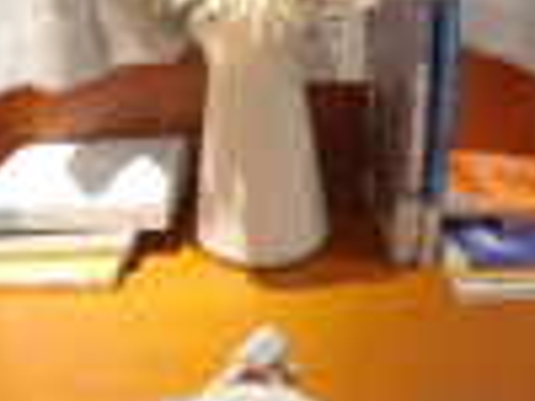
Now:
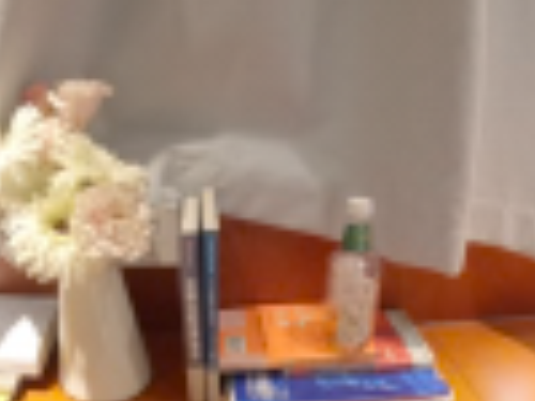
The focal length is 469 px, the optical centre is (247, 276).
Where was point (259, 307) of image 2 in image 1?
[450, 152]
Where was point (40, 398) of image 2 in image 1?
[165, 263]
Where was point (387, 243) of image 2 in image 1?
out of view
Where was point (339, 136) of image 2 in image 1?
out of view
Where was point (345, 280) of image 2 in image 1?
out of view
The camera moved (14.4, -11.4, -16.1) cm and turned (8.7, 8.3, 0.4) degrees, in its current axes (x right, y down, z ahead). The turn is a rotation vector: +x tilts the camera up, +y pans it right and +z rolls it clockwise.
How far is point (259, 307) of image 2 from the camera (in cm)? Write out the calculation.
In image 1: (450, 152)
Lens distortion: too large to triangulate
Depth: about 70.9 cm
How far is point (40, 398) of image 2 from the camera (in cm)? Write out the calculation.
In image 1: (165, 263)
Lens distortion: too large to triangulate
Depth: about 58.5 cm
